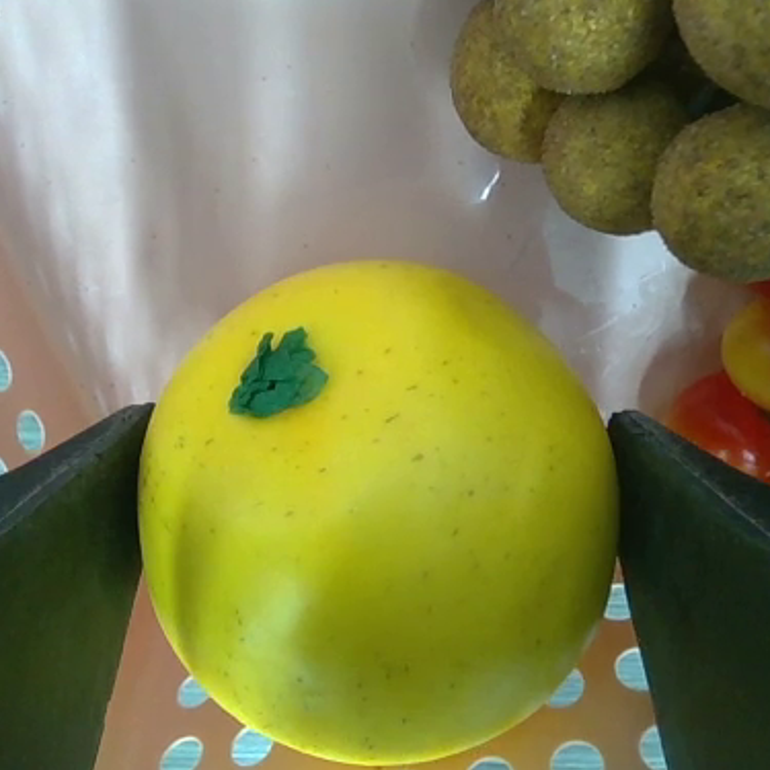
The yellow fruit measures 7.1cm across.
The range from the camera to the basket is 15.0cm.
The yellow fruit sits 10.2cm from the camera.
